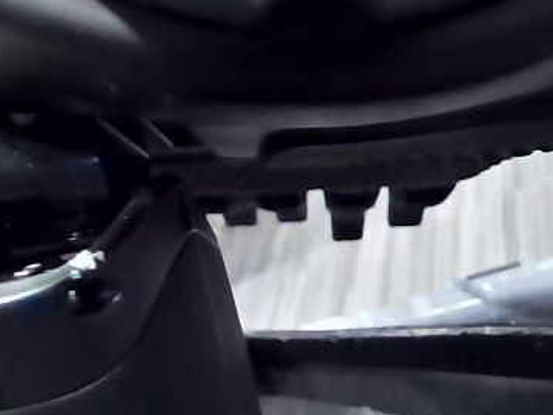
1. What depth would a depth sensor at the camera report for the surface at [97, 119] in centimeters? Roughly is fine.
6cm
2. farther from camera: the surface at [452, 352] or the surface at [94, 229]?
the surface at [452, 352]
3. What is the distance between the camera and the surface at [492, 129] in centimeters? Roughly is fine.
7cm
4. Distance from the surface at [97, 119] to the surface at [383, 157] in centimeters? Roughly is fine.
4cm
